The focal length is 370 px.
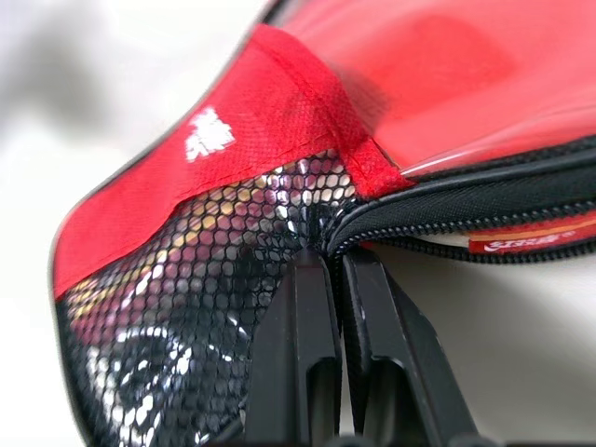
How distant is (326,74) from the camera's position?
0.102 m

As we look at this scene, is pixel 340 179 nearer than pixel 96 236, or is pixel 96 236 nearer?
pixel 340 179

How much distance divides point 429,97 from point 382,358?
72mm

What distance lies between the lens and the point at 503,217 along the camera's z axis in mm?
68

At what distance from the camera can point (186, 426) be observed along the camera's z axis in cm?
9.4

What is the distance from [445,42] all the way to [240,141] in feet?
0.212

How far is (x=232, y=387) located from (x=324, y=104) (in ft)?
0.255

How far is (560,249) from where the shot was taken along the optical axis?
8.5 cm

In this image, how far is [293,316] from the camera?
67mm

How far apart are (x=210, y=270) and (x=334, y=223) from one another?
3.9 cm

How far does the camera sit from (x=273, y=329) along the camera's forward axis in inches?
2.57

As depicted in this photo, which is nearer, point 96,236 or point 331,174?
point 331,174

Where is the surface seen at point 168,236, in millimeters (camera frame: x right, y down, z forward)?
(-38, 4, 114)

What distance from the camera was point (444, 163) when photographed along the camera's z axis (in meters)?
0.085

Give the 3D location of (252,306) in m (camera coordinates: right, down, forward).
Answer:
(-0.011, 0.022, 0.099)

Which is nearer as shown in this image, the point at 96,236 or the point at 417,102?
the point at 417,102

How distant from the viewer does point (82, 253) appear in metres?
0.137
